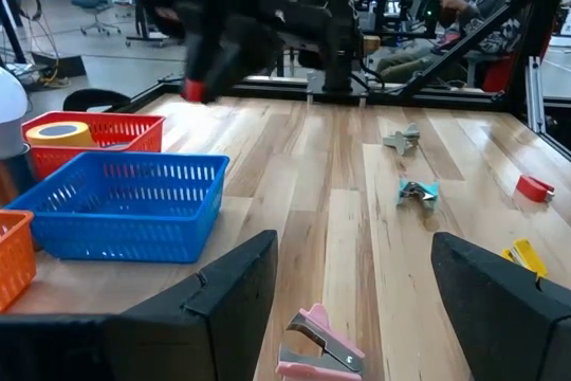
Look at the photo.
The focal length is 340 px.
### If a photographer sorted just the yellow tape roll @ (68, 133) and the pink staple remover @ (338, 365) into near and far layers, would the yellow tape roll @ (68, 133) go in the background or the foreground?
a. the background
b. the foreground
a

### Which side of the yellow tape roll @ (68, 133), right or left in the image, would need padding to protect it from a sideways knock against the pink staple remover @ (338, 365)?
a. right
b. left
a

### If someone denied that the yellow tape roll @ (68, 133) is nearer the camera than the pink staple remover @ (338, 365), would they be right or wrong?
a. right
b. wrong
a

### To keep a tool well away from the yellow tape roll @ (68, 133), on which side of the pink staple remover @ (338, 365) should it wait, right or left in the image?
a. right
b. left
a

